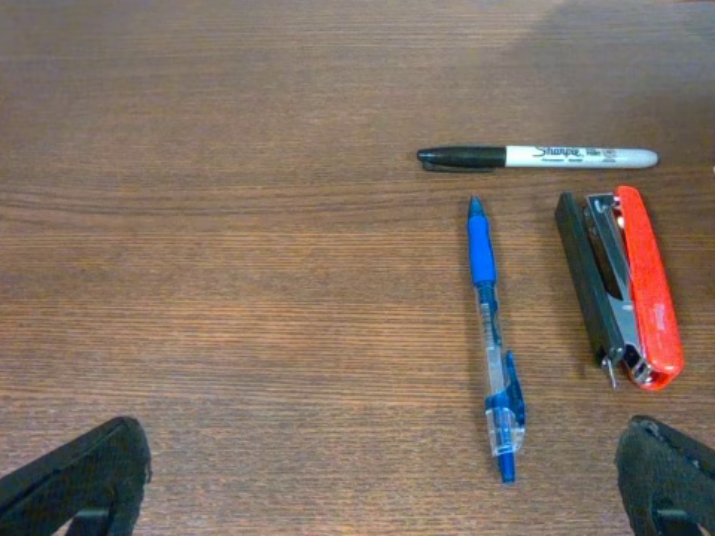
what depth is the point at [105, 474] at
Approximately 8.4 cm.
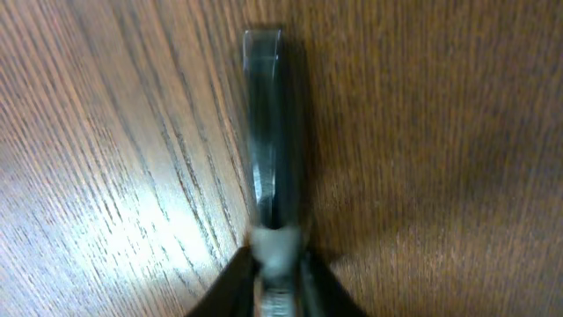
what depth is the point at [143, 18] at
Approximately 7.1 cm.
